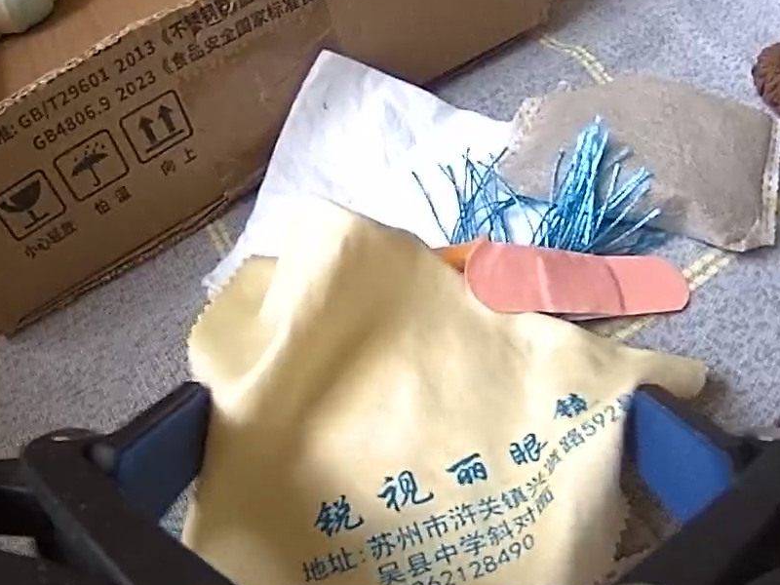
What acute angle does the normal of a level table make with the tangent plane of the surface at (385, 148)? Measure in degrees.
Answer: 62 degrees
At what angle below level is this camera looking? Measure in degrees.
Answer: 52 degrees
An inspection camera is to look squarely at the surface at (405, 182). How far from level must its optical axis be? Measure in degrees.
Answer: 85 degrees
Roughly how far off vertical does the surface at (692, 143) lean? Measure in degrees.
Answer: 81 degrees
